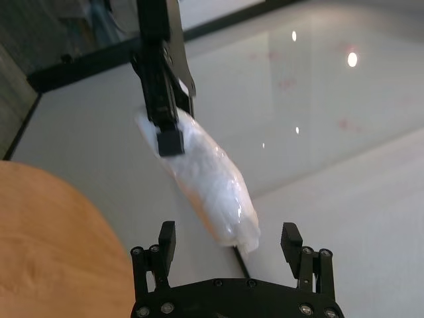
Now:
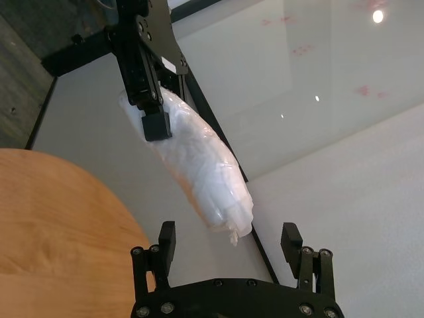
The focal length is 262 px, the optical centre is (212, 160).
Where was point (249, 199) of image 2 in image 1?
[256, 216]
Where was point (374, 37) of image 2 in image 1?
[351, 77]
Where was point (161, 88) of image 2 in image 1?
[176, 107]
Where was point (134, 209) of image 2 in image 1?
[115, 231]
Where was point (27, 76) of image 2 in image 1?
[10, 91]
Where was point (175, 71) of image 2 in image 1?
[187, 94]
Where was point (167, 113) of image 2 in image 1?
[182, 131]
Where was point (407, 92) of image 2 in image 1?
[381, 128]
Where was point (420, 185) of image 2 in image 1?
[397, 214]
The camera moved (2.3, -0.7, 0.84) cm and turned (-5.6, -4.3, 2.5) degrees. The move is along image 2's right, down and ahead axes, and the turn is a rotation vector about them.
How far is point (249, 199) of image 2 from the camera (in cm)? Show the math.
Match in image 1: (256, 216)
Lens distortion: small
Corrected for the turn = (256, 216) rotated by (5.6, 4.3, -2.5) degrees = (278, 188)
Parallax in x = 278 − 249 = 29 px
Pixels from centre = 278 − 212 = 66 px
Depth = (focal length × move right − pixels from centre × move ahead) ÷ parallax = (262 × 2.3 − 66 × 0.84) ÷ 29 = (602.6 − 55.44) ÷ 29 = 547.16 ÷ 29 = 18.9 cm
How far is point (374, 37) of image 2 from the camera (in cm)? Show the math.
Match in image 1: (351, 77)
Lens distortion: small
Corrected for the turn = (351, 77) rotated by (5.6, 4.3, -2.5) degrees = (379, 36)
Parallax in x = 379 − 374 = 5 px, too small to triangulate
Estimated depth ≈ 109.3 cm
